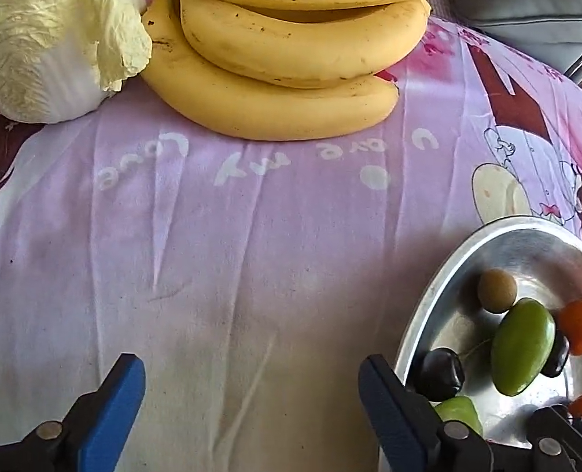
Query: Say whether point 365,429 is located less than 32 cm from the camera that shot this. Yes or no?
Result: Yes.
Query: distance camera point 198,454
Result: Around 13.8 cm.
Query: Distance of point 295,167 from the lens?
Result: Around 20.4 cm.
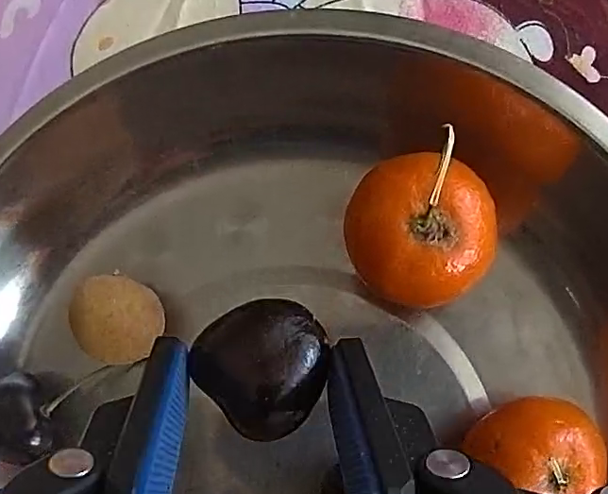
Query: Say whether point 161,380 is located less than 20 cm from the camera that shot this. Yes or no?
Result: Yes.
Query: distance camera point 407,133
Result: Around 15.3 cm.
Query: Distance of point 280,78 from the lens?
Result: Around 15.0 cm.
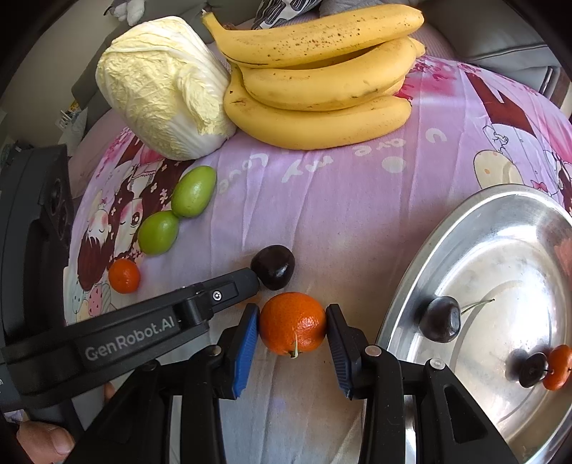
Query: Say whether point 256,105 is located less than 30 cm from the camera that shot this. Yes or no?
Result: Yes.
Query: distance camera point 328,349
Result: Around 13.2 cm.
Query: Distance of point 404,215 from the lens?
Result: Around 13.5 cm.
